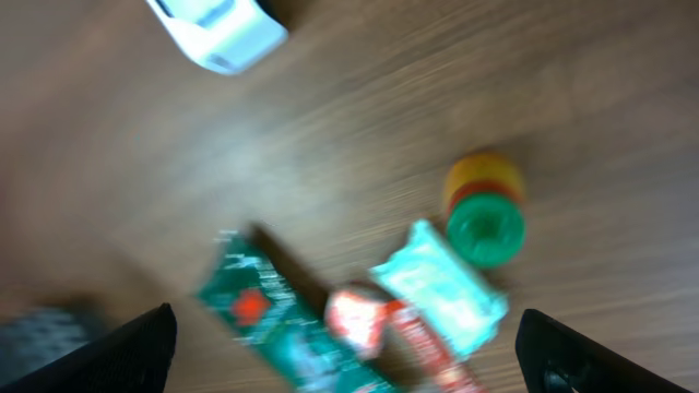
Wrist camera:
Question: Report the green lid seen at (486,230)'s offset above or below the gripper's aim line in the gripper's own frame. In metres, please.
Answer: 0.054m down

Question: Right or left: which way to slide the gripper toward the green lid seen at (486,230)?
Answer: Right

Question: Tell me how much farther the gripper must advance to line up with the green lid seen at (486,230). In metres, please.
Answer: 0.144m

